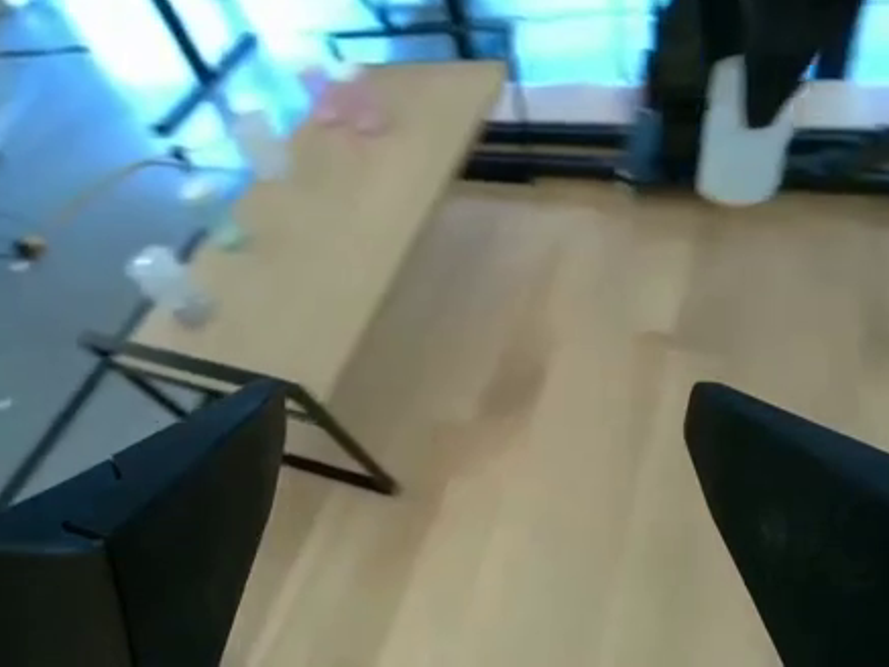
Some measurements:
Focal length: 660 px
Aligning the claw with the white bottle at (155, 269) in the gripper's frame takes 8.1 inches to the left and 3.2 inches down.
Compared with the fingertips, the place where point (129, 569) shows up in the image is lower.
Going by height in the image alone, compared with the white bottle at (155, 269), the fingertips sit lower.
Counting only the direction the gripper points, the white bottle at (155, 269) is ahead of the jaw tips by 14.0 inches.
